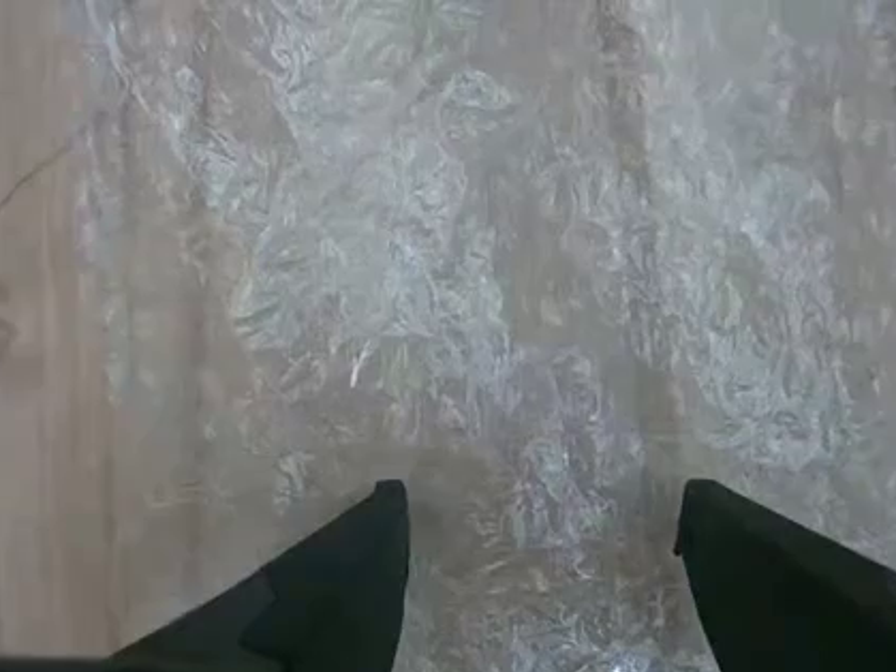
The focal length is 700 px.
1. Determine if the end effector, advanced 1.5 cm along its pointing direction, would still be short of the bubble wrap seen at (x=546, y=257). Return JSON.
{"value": true}
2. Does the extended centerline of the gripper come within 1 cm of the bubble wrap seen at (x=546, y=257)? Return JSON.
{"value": false}
